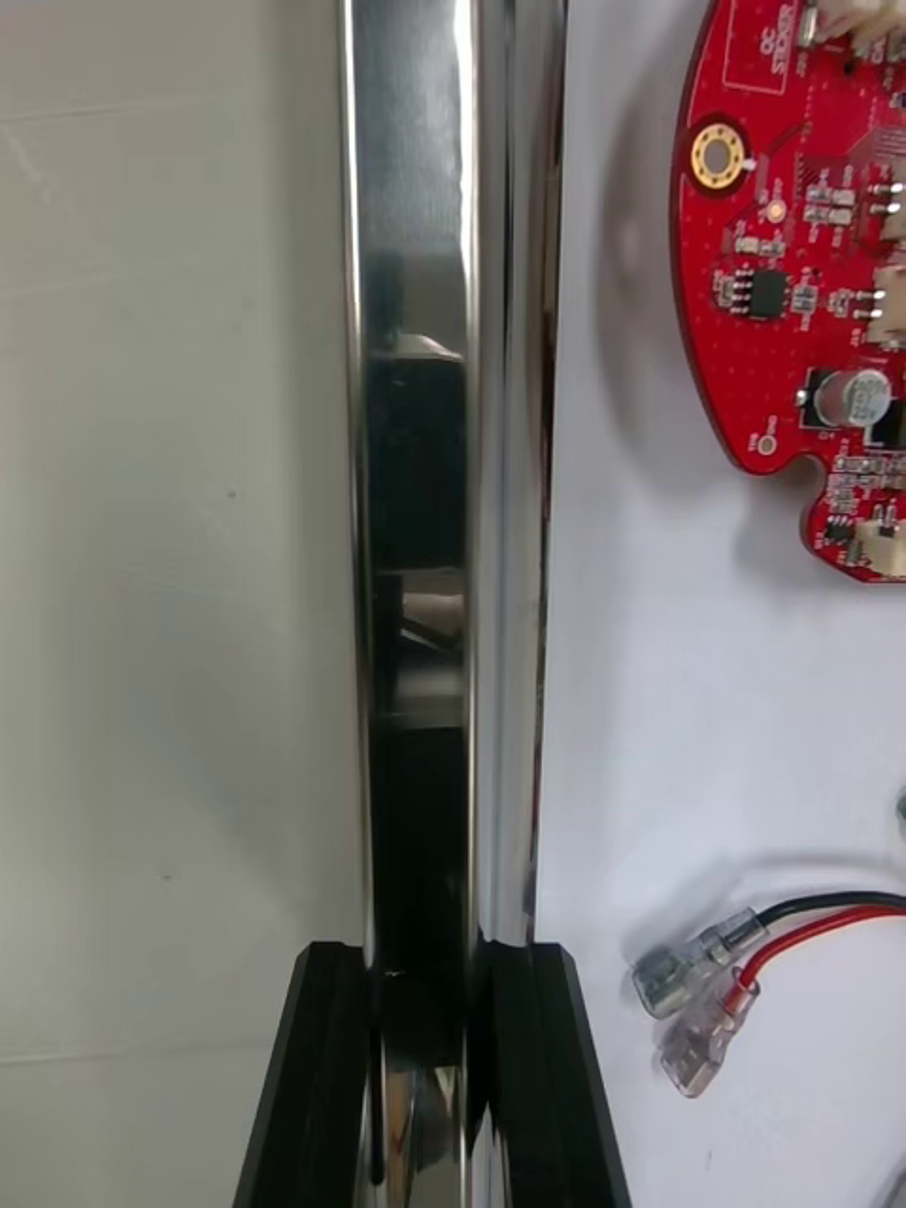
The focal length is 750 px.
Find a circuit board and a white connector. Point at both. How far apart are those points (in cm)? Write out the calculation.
Circuit board: pixel (791, 161), depth ≈ 8.0 cm
White connector: pixel (661, 984), depth ≈ 11.7 cm
Gap in the image plane ≈ 10.9 cm
Depth gap = 11.7 − 8.0 = 3.7 cm
Straight-line distance = √(gap in the image plane² + depth gap²) = √(10.9² + 3.7²) = 11.5 cm
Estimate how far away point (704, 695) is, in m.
0.106
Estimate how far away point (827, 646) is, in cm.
10.5
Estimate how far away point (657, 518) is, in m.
0.099
